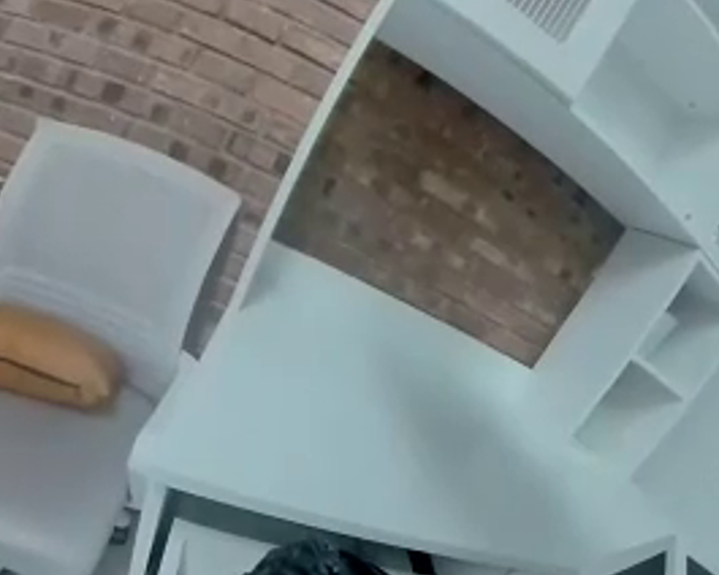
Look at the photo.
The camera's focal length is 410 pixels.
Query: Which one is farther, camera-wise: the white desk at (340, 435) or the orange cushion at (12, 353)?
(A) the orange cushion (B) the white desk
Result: (A) the orange cushion
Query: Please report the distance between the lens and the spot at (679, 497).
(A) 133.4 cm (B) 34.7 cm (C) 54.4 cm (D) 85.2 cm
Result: (D) 85.2 cm
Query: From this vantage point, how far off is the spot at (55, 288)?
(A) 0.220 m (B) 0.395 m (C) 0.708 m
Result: (C) 0.708 m
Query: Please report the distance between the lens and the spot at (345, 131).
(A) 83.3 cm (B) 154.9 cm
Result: (A) 83.3 cm
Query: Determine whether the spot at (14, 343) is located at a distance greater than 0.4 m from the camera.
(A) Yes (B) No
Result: (A) Yes
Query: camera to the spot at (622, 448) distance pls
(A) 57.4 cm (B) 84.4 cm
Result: (B) 84.4 cm
